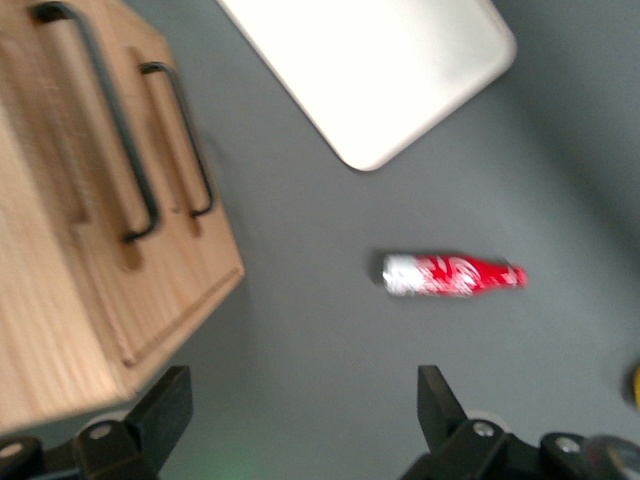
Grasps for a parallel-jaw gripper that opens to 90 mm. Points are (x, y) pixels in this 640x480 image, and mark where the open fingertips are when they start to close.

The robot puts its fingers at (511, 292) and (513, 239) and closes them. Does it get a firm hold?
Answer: No

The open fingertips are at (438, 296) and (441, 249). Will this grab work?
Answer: Yes

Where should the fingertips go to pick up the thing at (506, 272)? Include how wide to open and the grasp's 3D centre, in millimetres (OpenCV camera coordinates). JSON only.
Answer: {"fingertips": [[439, 300], [446, 244]], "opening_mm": 82, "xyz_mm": [169, 46, 548]}

